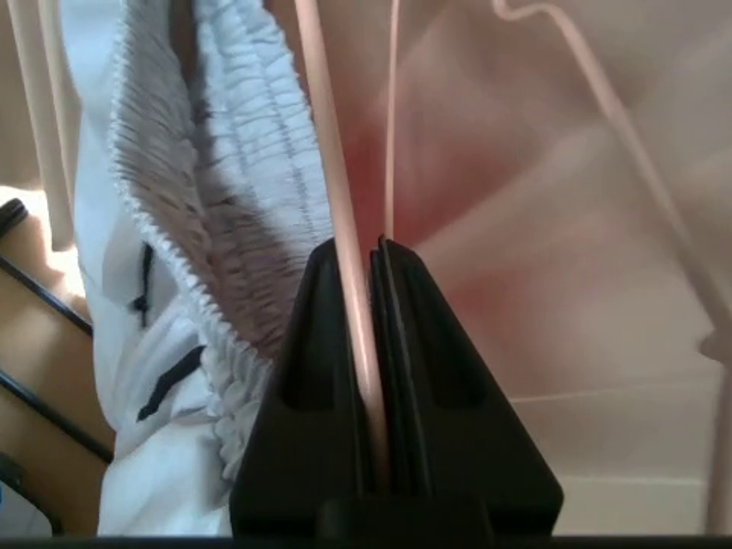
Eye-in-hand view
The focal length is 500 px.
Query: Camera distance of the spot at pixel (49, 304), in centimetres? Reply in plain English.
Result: I'd say 87.6 cm.
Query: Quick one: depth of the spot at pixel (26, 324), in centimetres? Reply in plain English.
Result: 85.3 cm from the camera.
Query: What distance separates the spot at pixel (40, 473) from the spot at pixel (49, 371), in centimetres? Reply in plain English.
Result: roughly 17.5 cm
